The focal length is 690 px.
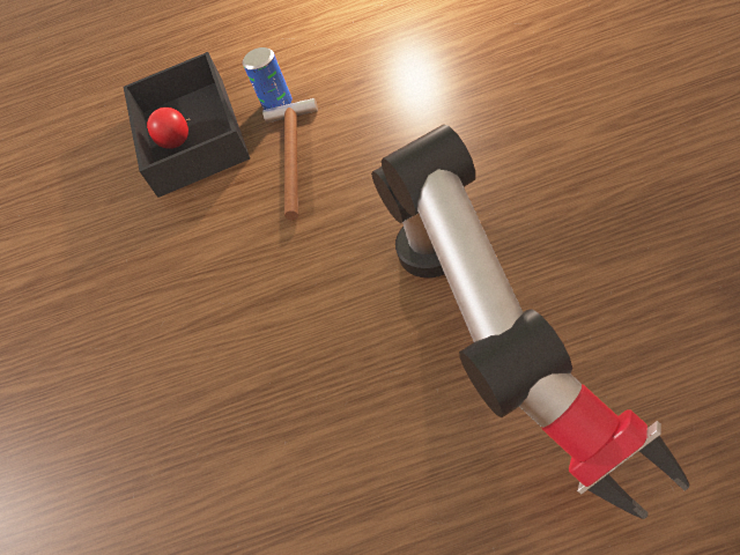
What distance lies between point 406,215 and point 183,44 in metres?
1.000

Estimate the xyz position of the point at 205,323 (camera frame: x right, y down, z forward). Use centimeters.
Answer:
(-27.8, 7.7, 117.3)

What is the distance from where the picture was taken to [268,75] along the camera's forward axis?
54.55 inches

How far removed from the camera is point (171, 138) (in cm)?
141.5

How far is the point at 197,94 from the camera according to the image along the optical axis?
1563mm

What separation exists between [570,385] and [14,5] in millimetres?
2021

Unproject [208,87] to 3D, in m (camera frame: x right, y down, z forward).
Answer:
(-0.364, -0.430, 1.569)

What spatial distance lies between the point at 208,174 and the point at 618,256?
79.9 centimetres

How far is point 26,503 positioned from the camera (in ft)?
3.444

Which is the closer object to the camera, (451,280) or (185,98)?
(451,280)

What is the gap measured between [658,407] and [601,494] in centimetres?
19.0

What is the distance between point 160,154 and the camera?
1466 mm

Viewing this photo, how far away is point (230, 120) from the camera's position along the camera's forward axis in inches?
53.50

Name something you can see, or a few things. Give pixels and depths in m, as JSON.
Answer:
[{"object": "hammer", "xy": [290, 148], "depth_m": 1.346}, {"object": "can", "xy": [266, 78], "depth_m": 1.387}]

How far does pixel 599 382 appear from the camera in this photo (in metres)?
0.946

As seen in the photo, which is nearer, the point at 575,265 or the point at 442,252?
the point at 442,252

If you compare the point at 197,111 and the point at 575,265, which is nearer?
the point at 575,265

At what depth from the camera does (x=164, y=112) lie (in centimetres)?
141.0
